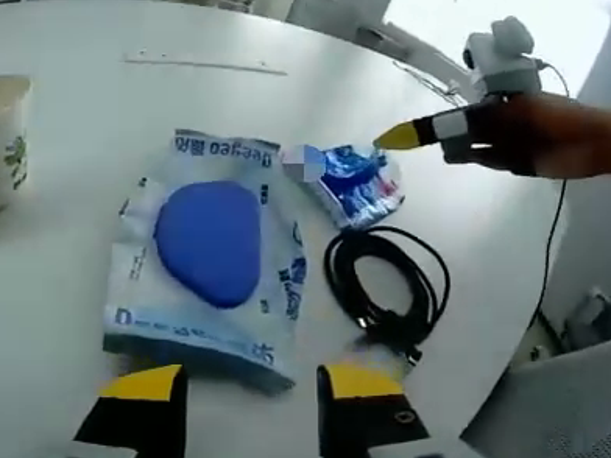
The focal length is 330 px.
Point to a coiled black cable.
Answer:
(382,282)

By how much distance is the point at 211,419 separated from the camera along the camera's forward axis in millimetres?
144

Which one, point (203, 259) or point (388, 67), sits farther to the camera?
point (388, 67)

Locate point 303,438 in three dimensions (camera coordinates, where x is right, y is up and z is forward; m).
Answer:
(0.003, -0.116, 0.157)

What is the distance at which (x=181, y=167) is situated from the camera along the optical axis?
25.1 centimetres

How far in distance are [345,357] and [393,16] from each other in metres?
3.15

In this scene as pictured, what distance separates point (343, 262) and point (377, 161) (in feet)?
0.53

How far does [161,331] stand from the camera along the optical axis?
0.14m

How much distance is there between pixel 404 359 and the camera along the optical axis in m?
0.23

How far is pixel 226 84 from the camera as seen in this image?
43.3 centimetres

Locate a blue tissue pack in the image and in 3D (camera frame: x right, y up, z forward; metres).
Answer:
(354, 181), at (0.051, 0.048, 0.332)

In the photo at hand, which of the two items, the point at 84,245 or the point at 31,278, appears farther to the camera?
the point at 84,245

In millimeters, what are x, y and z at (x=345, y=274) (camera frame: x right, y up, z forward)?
(31, -35, 248)

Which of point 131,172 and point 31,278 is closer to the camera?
point 31,278

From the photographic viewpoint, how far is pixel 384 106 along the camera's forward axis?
0.68m

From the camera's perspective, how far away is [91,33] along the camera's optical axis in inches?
16.78

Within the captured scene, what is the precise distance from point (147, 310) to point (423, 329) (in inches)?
7.83

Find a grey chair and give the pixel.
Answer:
[571, 430]

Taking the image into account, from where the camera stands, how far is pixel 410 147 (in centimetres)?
29.4

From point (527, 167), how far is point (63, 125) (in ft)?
1.45
